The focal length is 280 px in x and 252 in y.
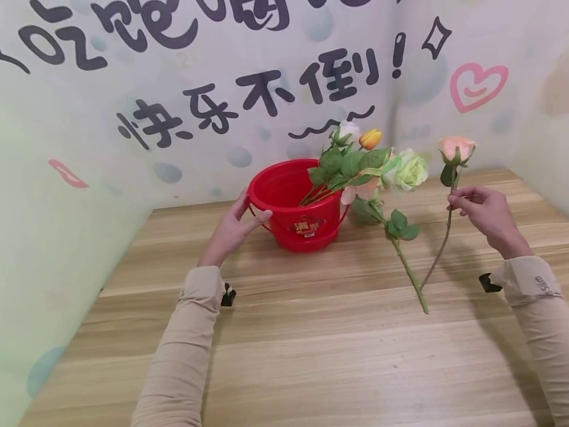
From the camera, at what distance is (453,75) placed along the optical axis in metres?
0.578

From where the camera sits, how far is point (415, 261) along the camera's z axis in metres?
0.531

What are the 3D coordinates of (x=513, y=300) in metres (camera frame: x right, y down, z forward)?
(0.306, 0.129, 0.346)

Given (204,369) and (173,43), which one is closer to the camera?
(204,369)

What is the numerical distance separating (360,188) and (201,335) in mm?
357

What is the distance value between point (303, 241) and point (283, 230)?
0.047 metres

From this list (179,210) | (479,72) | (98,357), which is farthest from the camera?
(179,210)

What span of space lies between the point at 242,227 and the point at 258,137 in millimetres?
280

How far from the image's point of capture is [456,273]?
0.501 meters

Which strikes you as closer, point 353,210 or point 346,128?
point 346,128

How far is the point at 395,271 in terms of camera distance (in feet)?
1.737

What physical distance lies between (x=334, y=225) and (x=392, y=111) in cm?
32.4

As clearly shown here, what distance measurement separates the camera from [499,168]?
0.733 metres

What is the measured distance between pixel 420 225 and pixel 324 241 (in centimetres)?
22.9

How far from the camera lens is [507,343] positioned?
0.390 m

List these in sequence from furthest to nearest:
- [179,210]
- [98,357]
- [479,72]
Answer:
1. [179,210]
2. [479,72]
3. [98,357]

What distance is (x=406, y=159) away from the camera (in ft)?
1.288

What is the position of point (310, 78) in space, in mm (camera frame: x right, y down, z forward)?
(53, -300, 568)

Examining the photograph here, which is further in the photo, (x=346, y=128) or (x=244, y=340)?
(x=346, y=128)

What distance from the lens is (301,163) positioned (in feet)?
2.052

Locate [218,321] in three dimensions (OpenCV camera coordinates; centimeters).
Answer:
(-11.5, 21.2, 52.0)

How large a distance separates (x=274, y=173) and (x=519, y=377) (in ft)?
1.798

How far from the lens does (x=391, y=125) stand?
64.6 centimetres
